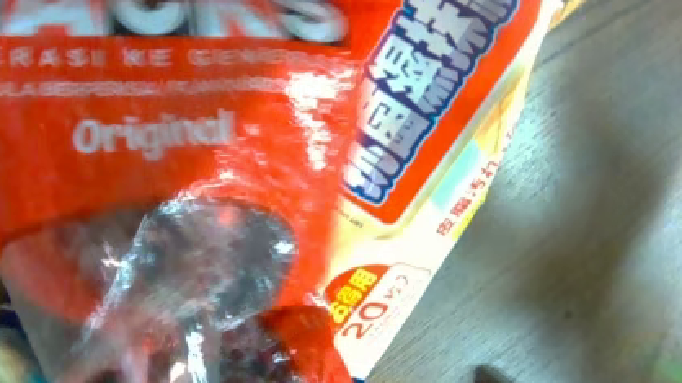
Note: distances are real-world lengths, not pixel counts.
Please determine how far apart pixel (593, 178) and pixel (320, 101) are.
Roughly 178 mm.
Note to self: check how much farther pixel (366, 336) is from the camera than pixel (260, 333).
Roughly 59 mm.
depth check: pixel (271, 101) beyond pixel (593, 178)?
Nope.
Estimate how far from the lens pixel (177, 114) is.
Roughly 103 mm.
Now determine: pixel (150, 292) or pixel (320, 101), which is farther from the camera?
Pixel (320, 101).
